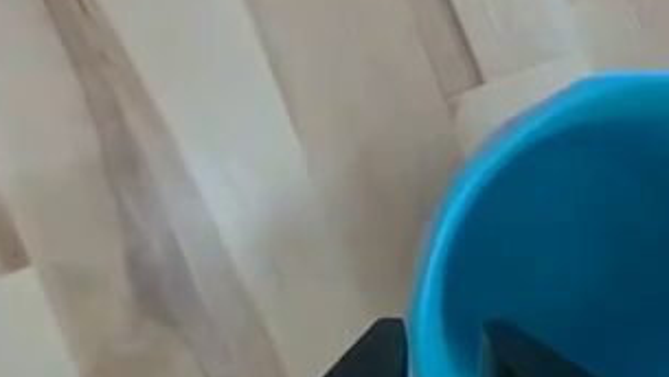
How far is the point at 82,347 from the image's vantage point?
0.22 metres

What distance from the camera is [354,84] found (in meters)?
0.22

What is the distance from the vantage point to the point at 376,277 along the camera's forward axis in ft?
0.71

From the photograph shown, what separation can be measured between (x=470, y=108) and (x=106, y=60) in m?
0.11

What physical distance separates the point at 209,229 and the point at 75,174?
4.3 cm

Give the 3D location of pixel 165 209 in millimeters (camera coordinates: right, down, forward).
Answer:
(-50, 7, 221)

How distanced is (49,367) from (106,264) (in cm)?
3.7

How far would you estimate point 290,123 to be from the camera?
21.8 centimetres

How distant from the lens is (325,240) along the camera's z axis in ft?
0.71

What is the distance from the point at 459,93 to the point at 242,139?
2.62 inches

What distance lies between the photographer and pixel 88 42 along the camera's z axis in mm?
221

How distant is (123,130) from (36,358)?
0.247ft

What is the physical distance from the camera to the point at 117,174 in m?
0.22

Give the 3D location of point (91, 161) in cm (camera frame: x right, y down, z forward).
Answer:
(-7.2, -0.8, 22.2)

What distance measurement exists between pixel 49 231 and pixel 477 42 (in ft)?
0.46

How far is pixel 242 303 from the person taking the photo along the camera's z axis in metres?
0.22

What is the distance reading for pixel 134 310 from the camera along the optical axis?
22.2 cm

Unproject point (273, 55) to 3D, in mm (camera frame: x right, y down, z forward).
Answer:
(-18, -39, 218)
